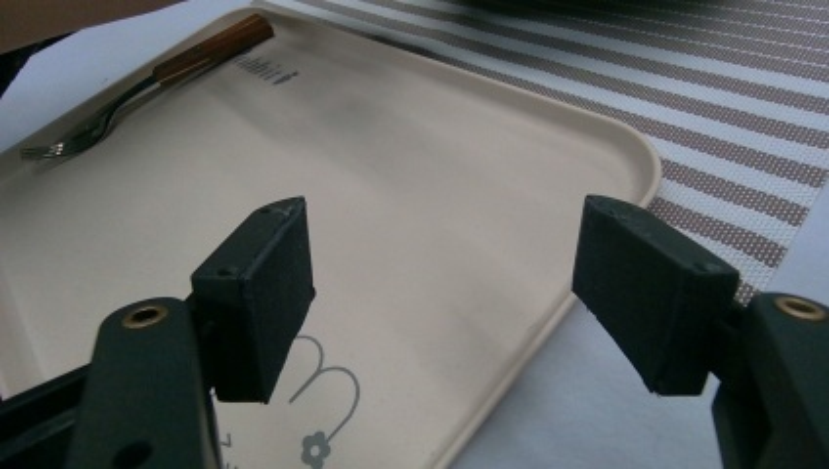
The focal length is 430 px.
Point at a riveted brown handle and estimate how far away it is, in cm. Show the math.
Location: (251, 30)
Endpoints: (157, 78), (269, 22)
Span in the image = sqrt((269 - 157)^2 + (78 - 22)^2) = 125 px
Real span: about 9.8 cm
Distance = focal length * real span / span in the image = 430 * 9.8 / 125 = 33.7 cm
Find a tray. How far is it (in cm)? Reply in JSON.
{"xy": [444, 167], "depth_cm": 21.7}
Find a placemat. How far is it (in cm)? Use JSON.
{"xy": [702, 71], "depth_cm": 22.2}
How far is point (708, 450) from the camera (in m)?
0.126
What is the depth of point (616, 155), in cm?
19.4
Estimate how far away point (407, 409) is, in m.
0.150
